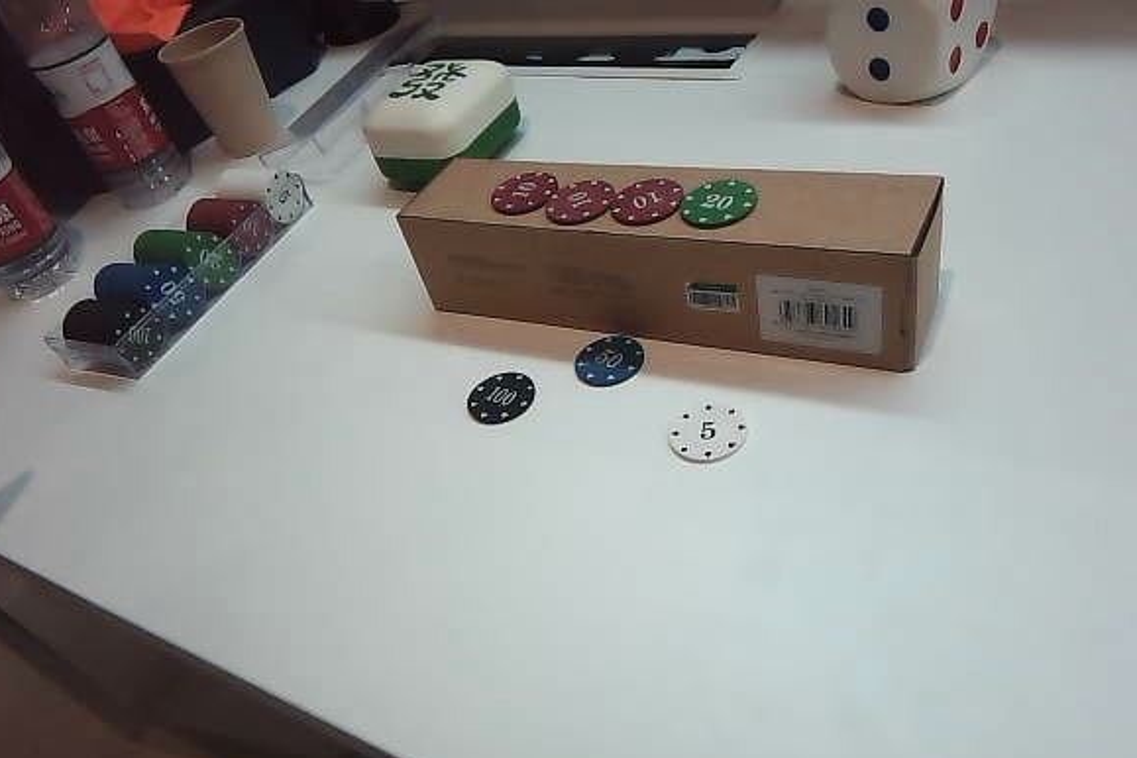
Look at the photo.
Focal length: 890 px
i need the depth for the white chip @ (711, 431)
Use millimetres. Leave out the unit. 436
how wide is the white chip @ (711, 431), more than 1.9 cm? Yep.
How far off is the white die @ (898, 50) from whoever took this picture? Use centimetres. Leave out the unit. 57.0
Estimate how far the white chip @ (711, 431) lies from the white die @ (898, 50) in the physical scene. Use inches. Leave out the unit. 12.3
